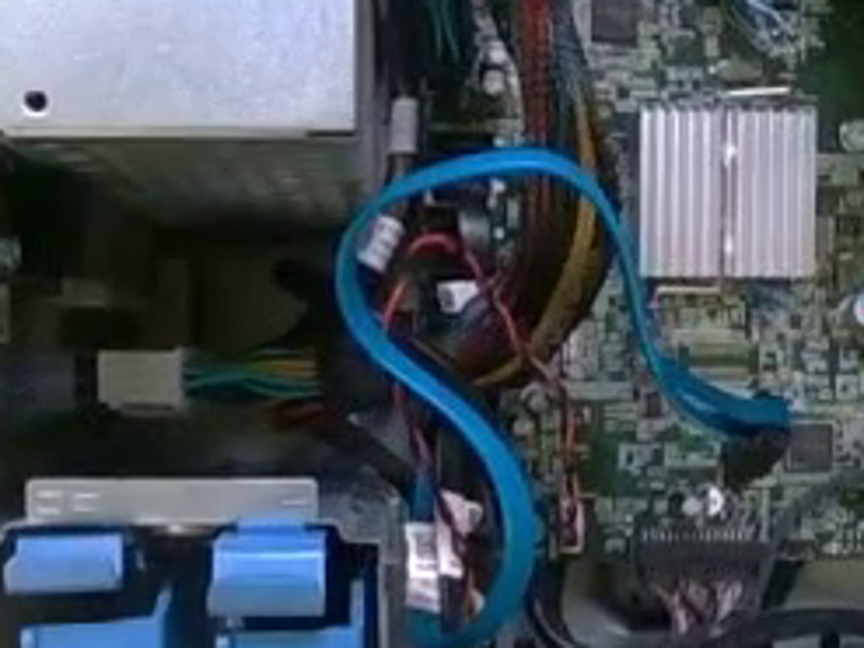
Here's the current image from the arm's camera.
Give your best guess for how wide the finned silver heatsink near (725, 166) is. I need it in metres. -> around 0.044 m
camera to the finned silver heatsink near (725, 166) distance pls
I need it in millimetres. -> around 341 mm
